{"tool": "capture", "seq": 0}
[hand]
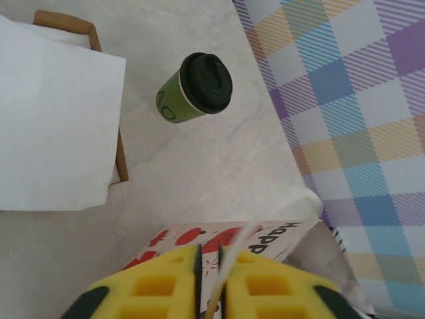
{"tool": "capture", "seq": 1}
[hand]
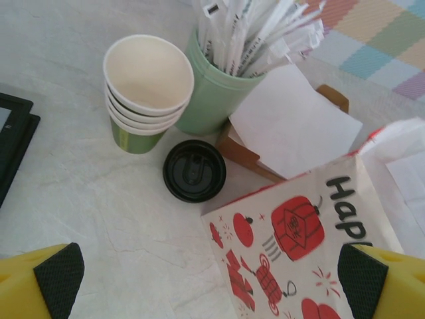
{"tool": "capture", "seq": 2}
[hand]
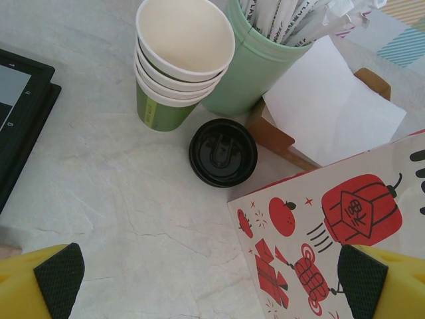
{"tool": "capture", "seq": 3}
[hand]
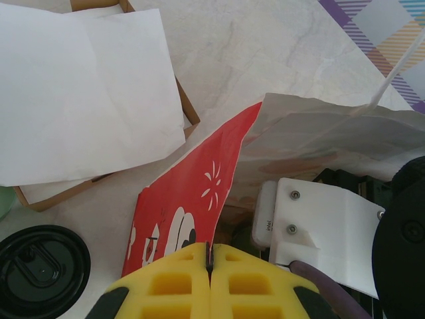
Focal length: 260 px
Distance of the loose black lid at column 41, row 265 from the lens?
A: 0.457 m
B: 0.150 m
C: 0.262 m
C
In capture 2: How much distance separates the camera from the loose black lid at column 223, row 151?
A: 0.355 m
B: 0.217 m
A
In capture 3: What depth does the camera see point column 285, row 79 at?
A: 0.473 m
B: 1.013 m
A
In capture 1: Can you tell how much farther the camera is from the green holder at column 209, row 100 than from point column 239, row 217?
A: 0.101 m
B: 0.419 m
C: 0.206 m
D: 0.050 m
D
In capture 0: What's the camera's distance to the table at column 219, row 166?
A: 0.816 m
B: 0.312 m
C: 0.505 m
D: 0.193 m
C
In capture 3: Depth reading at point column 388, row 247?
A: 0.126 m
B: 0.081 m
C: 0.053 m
B
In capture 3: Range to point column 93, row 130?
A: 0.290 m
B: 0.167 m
A
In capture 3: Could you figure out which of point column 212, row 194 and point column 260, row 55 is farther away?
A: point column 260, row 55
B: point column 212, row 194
A
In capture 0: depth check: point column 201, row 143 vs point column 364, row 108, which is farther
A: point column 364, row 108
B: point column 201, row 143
A
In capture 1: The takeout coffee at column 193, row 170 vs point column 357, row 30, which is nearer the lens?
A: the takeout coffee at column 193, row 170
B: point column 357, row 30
A
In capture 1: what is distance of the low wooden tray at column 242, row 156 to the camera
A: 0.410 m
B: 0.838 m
A
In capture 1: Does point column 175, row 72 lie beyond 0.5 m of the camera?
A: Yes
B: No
B
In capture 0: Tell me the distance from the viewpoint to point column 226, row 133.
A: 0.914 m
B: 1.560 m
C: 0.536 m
C
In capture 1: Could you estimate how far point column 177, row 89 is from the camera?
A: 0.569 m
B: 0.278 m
B
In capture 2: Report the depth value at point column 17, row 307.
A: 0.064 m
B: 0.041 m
A
